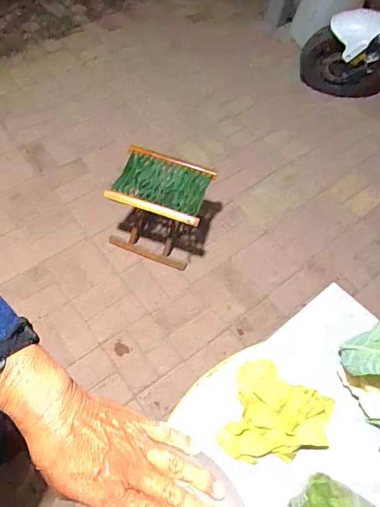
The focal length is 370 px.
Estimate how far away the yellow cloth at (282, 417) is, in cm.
74.5
